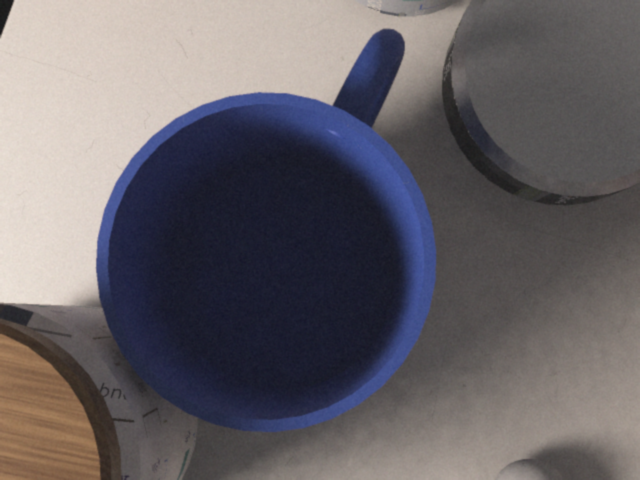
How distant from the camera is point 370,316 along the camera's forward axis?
0.36 meters

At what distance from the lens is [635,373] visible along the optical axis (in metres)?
0.36

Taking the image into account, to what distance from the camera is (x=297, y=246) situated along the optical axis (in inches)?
14.11

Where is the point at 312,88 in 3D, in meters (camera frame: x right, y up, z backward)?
(-0.003, 0.055, -0.367)

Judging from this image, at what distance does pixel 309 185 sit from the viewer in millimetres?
360

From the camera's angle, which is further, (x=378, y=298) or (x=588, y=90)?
(x=378, y=298)

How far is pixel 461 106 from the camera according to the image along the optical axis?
33.4cm

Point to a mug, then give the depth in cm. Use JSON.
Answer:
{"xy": [270, 254], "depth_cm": 35.8}

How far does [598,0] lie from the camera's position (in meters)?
0.33

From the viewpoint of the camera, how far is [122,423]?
0.24 m

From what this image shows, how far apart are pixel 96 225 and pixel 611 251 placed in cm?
18.5

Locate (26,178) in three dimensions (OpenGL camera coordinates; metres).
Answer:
(-0.106, 0.022, -0.364)

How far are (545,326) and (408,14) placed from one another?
12.1 cm

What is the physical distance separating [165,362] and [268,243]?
8.8cm

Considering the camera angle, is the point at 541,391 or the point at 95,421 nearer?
the point at 95,421

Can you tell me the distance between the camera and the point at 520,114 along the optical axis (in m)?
0.33

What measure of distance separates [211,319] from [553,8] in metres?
0.16

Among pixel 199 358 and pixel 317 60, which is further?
pixel 317 60
